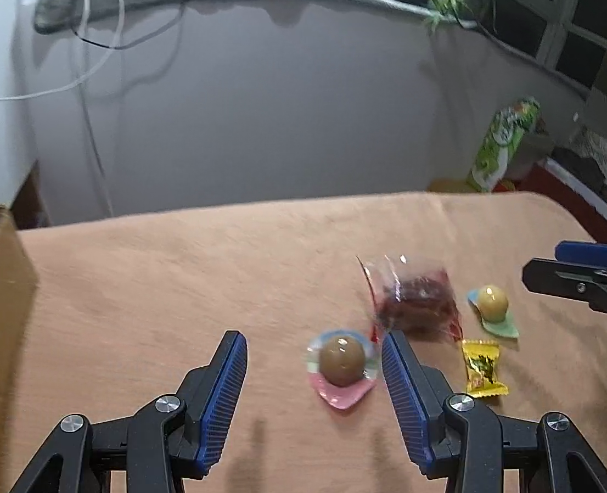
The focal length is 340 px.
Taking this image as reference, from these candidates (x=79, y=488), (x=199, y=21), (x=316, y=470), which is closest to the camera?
(x=79, y=488)

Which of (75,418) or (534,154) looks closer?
(75,418)

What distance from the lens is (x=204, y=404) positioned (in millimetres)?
77

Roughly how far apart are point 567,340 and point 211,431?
290 millimetres

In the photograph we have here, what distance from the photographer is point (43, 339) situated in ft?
0.510

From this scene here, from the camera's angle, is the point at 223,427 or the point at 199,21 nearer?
the point at 223,427

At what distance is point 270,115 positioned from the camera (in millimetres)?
625

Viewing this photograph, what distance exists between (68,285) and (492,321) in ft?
0.997

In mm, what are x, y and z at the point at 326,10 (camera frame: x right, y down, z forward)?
(39, -430, 504)

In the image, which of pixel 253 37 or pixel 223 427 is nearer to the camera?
pixel 223 427

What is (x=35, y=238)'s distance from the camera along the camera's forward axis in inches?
8.19

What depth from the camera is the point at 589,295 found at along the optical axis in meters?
0.121

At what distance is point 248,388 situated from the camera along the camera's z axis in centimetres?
16.6

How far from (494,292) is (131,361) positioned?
24.8 centimetres

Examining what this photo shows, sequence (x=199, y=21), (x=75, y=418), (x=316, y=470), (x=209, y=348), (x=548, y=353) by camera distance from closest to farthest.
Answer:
(x=75, y=418) < (x=316, y=470) < (x=209, y=348) < (x=548, y=353) < (x=199, y=21)

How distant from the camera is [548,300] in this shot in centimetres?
24.9

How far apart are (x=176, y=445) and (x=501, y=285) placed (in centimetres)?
27.7

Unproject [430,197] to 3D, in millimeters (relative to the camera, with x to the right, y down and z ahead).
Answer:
(133, -52, 334)

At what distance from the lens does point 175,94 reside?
541 millimetres

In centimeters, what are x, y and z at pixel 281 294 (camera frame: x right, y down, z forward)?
(-1.4, 3.1, 21.5)

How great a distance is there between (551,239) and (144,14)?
2.245ft

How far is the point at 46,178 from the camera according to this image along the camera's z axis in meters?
0.547

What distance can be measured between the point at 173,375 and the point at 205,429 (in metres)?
0.106
